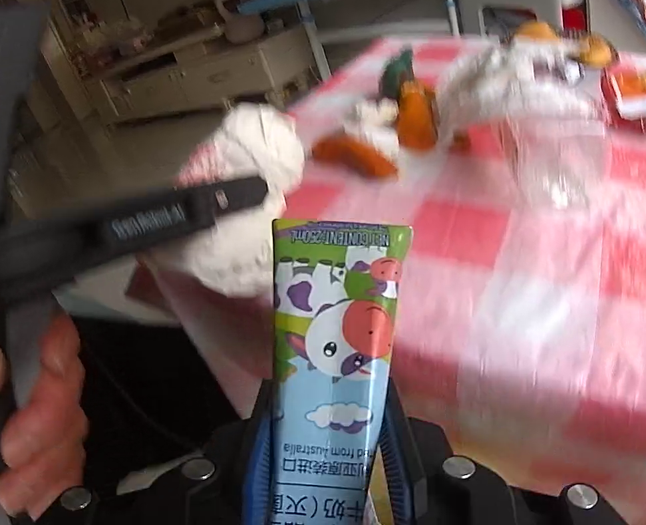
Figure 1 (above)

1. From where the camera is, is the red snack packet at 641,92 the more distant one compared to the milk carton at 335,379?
yep
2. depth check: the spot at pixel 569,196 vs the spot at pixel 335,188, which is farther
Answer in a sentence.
The spot at pixel 335,188 is farther.
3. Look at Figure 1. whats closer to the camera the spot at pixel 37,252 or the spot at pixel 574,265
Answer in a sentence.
The spot at pixel 37,252 is closer to the camera.
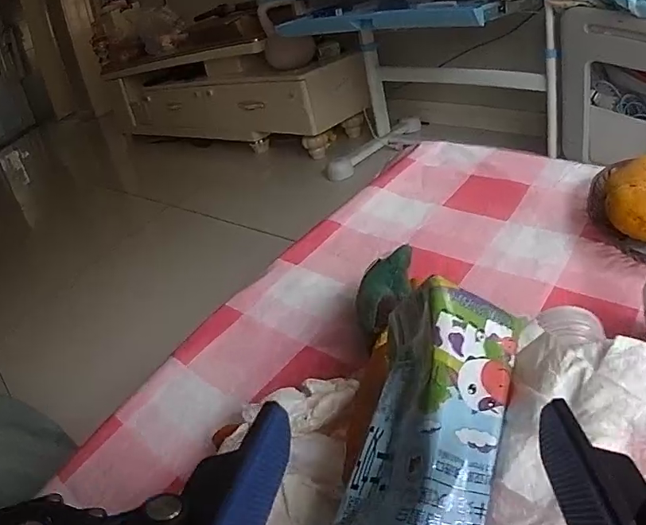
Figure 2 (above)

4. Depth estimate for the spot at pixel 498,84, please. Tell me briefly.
Roughly 1.176 m from the viewpoint.
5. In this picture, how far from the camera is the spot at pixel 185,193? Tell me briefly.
Maybe 1.653 m.
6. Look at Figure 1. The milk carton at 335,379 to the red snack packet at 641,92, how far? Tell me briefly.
~0.338 m
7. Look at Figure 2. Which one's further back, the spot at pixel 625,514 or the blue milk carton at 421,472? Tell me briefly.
Looks like the blue milk carton at 421,472.
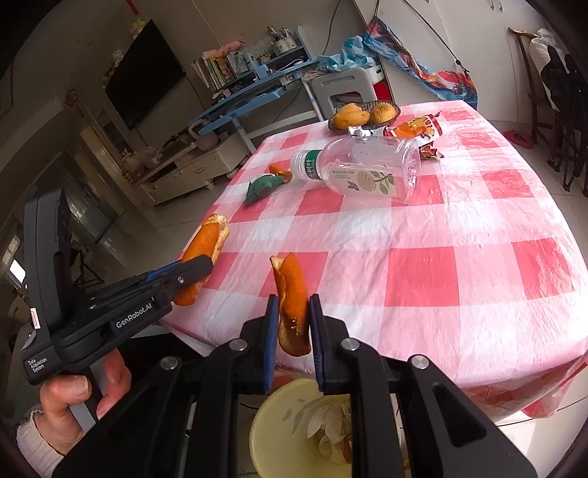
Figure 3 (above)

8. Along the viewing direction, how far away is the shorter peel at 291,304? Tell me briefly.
Depth: 0.114 m.
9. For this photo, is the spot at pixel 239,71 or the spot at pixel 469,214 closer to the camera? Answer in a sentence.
I'd say the spot at pixel 469,214.
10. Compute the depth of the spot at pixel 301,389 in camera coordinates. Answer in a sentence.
I'd estimate 0.300 m.
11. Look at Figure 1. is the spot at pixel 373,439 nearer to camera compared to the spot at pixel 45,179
yep
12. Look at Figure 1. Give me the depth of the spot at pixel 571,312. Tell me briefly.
Somewhere near 0.170 m.
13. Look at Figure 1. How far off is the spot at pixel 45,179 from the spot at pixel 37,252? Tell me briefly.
Approximately 2.830 m.
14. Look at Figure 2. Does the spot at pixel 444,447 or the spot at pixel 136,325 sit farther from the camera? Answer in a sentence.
The spot at pixel 136,325 is farther.
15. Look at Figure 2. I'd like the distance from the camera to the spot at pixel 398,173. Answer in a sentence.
I'd say 0.421 m.
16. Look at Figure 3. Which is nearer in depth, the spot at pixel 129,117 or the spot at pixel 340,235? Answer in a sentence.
The spot at pixel 340,235 is the nearer one.
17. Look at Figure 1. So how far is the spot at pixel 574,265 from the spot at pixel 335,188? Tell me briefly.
Best guess: 0.172 m.
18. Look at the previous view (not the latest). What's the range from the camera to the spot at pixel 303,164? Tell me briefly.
Depth: 1.583 m.
